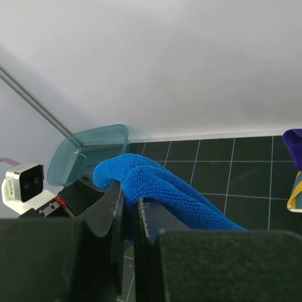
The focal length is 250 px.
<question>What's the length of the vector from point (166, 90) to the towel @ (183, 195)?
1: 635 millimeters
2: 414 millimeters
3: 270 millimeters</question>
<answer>1</answer>
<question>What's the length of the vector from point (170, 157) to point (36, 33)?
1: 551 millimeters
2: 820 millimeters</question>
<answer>1</answer>
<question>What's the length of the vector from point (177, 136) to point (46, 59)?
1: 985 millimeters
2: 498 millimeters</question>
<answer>2</answer>
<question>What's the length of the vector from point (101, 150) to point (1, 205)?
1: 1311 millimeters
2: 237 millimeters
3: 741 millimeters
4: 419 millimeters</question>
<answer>4</answer>
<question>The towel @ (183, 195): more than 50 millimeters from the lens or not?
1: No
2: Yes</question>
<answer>2</answer>
